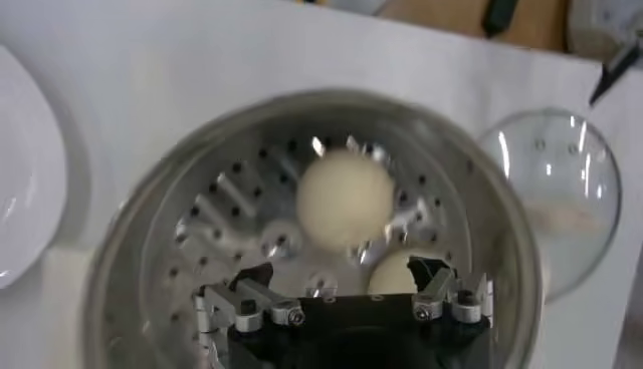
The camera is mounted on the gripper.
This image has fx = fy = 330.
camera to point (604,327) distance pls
0.505 m.

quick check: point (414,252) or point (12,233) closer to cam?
Point (414,252).

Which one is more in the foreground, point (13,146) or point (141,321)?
Point (141,321).

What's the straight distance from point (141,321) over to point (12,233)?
0.234 m.

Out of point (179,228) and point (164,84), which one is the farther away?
Point (164,84).

